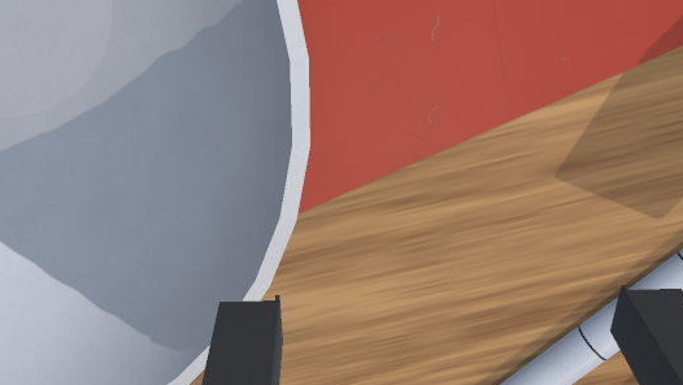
| the bowl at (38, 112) forward separation from fingertips along the tool axis | 9.1 cm. |
| lateral and vertical end effector move to the marker | Right: 7.4 cm and down: 9.8 cm. |
| the bowl L-R distance from jaws | Left: 10.0 cm. |
| the surface at (149, 109) left or right of hand | Left. |
| the marker z-depth | 21.8 cm. |
| jaw tips to the surface at (149, 109) forward along the gripper's pointing direction | 8.5 cm. |
